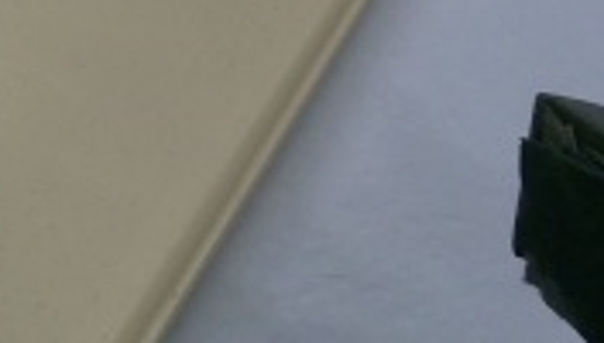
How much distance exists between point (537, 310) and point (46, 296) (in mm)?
105

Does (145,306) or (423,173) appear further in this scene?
(423,173)

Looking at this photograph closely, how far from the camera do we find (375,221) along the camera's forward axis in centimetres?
17.4

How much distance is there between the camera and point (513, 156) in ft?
0.607

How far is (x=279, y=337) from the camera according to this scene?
16.1 cm

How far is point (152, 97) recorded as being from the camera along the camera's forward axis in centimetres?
18.2

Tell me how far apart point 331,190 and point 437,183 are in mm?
25

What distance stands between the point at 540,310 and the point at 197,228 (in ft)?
0.245

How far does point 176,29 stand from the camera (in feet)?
0.626

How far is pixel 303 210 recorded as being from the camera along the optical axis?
17.3cm

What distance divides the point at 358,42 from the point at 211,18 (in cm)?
3.9

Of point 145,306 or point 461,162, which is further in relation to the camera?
point 461,162

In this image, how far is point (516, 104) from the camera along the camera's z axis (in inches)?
7.52

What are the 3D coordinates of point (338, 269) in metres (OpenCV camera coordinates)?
(0.007, 0.021, 0.169)

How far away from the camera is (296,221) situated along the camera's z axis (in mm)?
172

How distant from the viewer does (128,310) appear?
0.523 feet

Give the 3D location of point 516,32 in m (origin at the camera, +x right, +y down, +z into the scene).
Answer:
(0.054, -0.036, 0.200)

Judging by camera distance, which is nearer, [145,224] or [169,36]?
[145,224]

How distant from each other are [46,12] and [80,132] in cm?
3.8

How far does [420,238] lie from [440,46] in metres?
0.052

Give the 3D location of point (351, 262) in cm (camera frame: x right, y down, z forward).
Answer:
(1.0, 2.0, 17.0)
